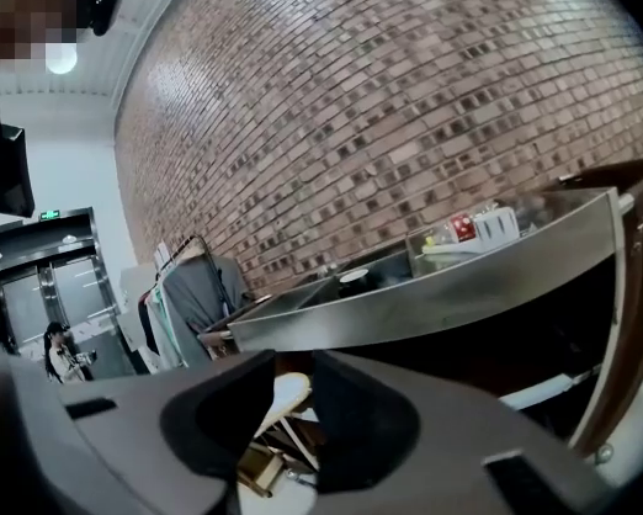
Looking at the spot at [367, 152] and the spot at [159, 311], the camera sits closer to the spot at [367, 152].
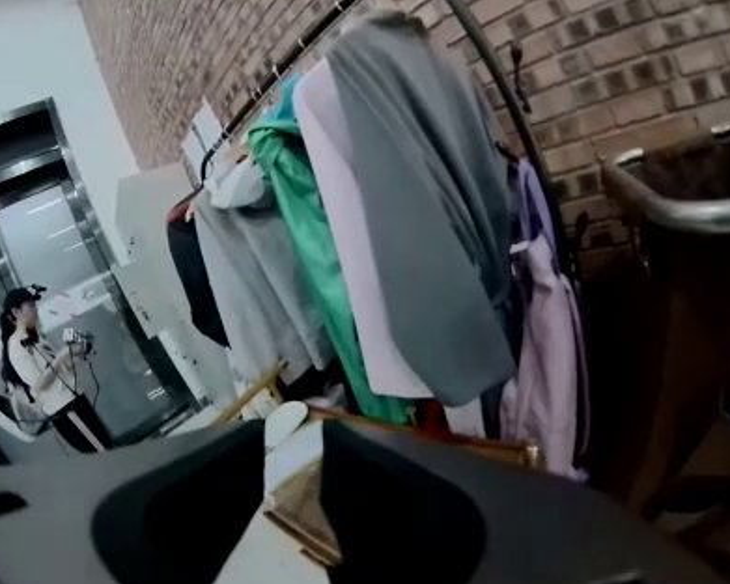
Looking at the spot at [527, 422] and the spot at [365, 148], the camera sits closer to the spot at [365, 148].
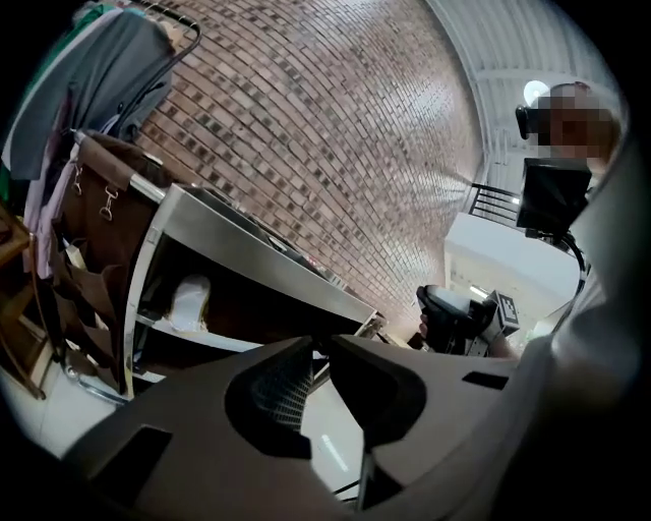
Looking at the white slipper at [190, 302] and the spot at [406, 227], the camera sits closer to the white slipper at [190, 302].
